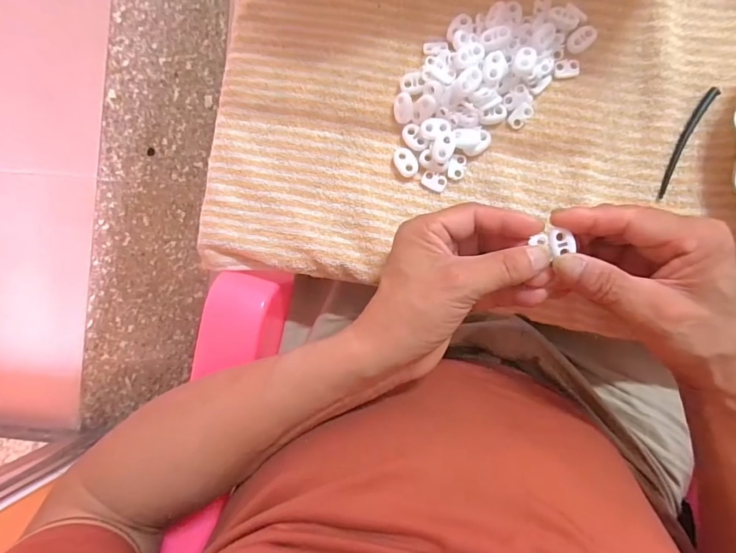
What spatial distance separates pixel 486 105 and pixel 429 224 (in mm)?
112

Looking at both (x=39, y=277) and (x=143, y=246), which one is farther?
(x=39, y=277)

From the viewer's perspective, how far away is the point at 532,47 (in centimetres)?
29.8

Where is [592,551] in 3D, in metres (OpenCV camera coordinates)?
(0.116, 0.141, 0.216)

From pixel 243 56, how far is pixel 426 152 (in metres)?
0.162

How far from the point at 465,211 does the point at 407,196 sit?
6.4cm

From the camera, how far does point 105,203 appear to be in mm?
854

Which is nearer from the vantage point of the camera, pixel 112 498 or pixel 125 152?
pixel 112 498

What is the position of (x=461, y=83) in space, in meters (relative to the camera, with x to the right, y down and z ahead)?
(0.066, -0.136, 0.295)

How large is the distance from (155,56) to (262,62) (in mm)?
706

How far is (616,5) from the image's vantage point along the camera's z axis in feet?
1.037

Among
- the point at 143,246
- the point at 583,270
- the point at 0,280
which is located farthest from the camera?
the point at 0,280

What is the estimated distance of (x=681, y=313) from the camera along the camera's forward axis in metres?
0.225

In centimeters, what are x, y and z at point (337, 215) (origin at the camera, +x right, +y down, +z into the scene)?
(-2.4, -4.7, 32.0)

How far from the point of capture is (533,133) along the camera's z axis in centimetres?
31.4

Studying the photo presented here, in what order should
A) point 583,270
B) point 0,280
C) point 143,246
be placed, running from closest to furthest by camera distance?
point 583,270 → point 143,246 → point 0,280

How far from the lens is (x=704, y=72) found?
1.009 feet

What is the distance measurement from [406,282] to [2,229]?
1182mm

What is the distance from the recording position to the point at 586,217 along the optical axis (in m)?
0.253

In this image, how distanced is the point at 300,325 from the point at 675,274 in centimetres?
28.3

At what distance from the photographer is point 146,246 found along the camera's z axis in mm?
850

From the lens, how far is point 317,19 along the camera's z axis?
0.327 m
